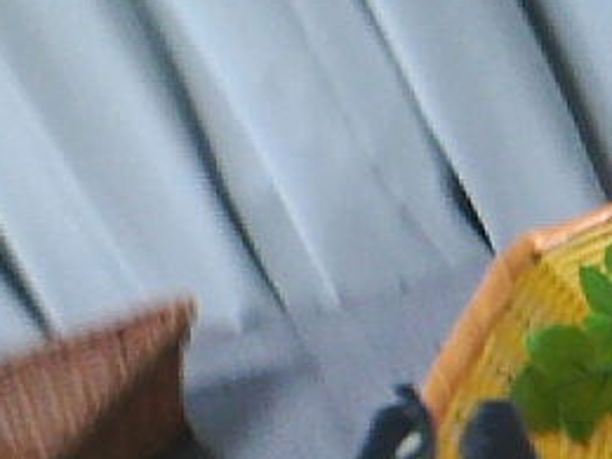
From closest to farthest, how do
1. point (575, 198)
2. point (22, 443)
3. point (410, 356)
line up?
1. point (410, 356)
2. point (575, 198)
3. point (22, 443)

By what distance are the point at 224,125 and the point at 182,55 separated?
0.05m

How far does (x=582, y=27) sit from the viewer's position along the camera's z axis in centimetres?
63.9

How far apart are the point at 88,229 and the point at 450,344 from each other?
422 millimetres

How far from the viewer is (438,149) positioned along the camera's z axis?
68.7 centimetres

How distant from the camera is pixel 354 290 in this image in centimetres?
74.5

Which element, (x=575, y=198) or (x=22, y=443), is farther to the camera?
(x=22, y=443)

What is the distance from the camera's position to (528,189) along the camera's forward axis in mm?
677

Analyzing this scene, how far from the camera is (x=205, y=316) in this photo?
0.81 meters

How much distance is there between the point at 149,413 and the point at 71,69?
0.26 m

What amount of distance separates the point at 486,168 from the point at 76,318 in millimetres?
333

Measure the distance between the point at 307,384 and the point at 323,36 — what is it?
20.1cm

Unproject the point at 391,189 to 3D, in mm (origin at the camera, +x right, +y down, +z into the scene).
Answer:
(52, -24, 699)

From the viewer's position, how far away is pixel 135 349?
678mm

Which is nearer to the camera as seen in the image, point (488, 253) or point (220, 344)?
point (488, 253)

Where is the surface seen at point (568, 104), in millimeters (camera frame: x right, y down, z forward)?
(155, -74, 667)

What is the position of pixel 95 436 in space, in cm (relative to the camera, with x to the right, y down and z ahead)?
(-9.6, 9.5, 55.6)

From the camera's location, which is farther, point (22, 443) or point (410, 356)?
point (22, 443)

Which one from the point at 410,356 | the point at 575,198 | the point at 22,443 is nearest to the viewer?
the point at 410,356

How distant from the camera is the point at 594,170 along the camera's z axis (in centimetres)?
67.4

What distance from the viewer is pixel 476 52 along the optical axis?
25.58 inches

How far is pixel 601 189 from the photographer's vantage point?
2.215 ft

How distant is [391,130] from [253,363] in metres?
0.17
